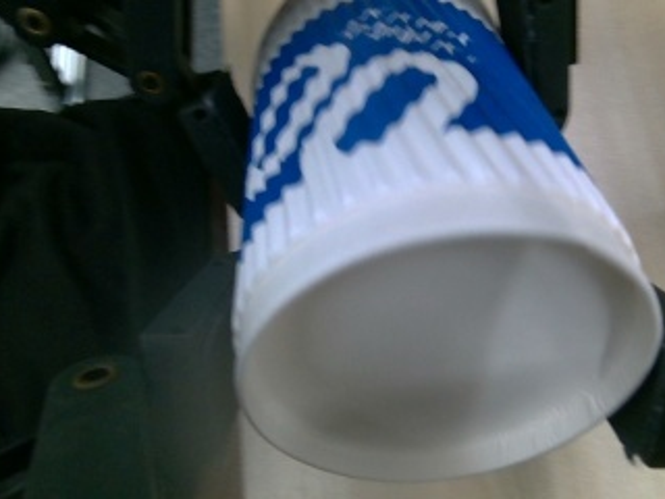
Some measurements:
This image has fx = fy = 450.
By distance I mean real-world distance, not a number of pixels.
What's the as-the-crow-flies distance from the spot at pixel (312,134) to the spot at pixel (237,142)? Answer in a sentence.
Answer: The spot at pixel (312,134) and the spot at pixel (237,142) are 4.4 centimetres apart.
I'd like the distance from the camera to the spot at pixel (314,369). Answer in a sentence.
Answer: The camera is separated from the spot at pixel (314,369) by 7.2 centimetres.
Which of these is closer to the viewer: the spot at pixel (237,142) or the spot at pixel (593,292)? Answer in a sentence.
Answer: Measured from the camera, the closer of the spot at pixel (237,142) and the spot at pixel (593,292) is the spot at pixel (593,292).
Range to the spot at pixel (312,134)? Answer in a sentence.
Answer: The camera is separated from the spot at pixel (312,134) by 6.8 centimetres.
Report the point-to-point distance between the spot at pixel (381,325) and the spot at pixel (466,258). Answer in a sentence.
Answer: Measured point to point, the spot at pixel (381,325) and the spot at pixel (466,258) are 1.6 centimetres apart.
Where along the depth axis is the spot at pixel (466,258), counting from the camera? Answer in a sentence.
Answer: From the look of it, the spot at pixel (466,258) is 6.0 centimetres from the camera.
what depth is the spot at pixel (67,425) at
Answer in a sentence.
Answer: The distance between the lens and the spot at pixel (67,425) is 5.5 centimetres.
